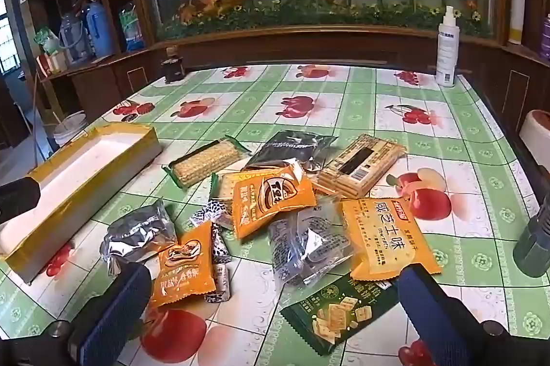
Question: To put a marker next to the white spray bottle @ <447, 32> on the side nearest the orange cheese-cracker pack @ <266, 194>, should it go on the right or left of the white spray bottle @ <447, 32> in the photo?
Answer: left

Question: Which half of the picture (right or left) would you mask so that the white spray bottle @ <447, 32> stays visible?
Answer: left

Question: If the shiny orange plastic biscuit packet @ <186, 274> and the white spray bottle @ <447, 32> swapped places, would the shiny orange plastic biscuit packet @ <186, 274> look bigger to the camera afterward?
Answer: no

